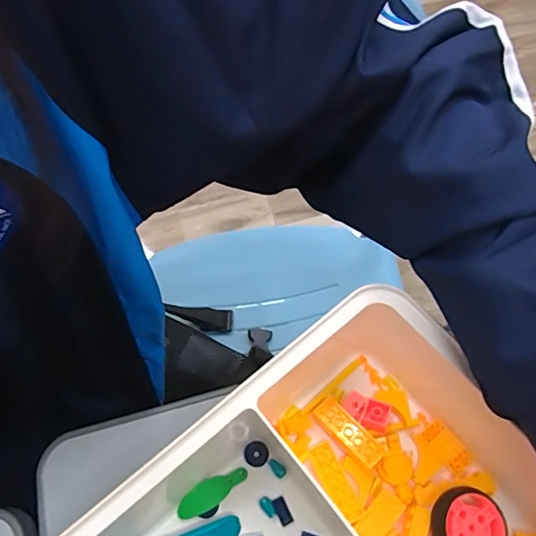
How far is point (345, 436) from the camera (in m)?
0.30
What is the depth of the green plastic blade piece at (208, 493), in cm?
29.2
